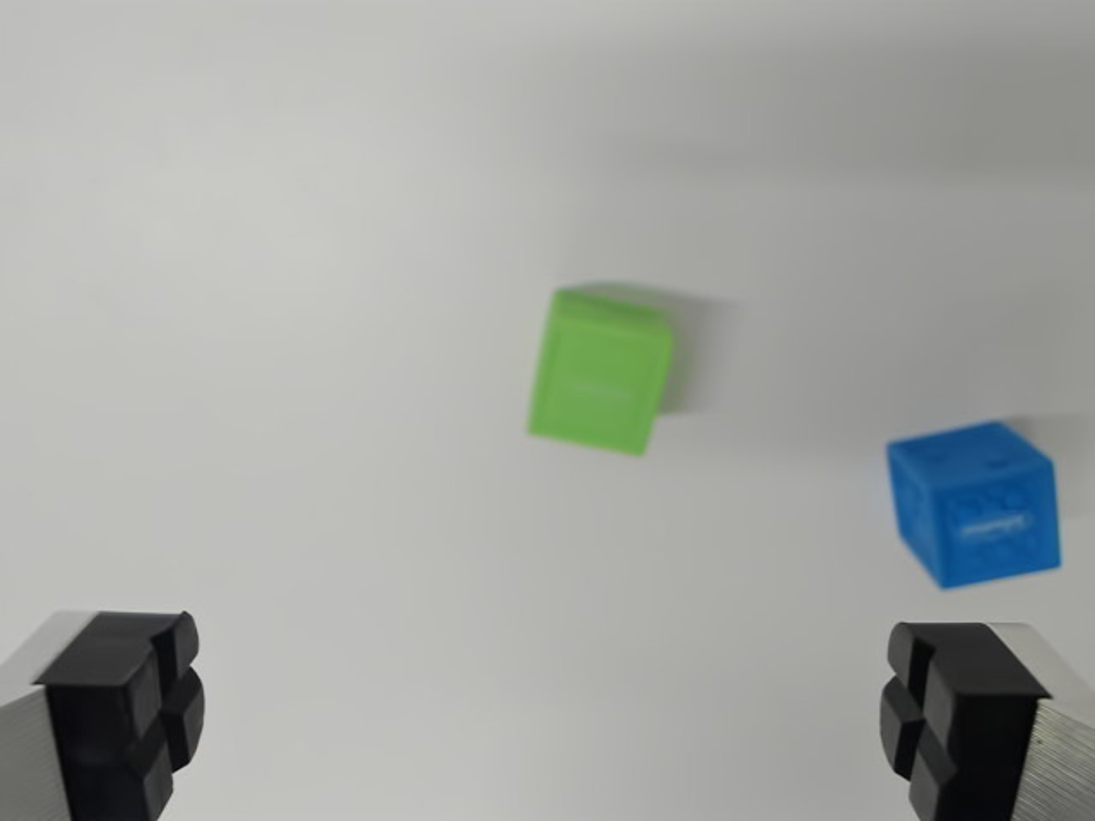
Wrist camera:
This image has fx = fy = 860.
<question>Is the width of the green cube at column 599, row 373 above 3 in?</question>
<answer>No</answer>
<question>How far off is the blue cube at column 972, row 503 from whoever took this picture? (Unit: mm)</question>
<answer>The depth is 383 mm.</answer>
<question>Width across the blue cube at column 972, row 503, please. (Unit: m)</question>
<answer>Roughly 0.072 m.</answer>
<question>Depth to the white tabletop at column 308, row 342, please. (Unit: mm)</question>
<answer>It's roughly 425 mm from the lens.</answer>
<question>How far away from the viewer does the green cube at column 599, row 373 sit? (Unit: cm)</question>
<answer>Around 37.1 cm.</answer>
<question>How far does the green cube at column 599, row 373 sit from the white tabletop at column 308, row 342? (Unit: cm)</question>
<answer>Roughly 15.1 cm in a straight line.</answer>
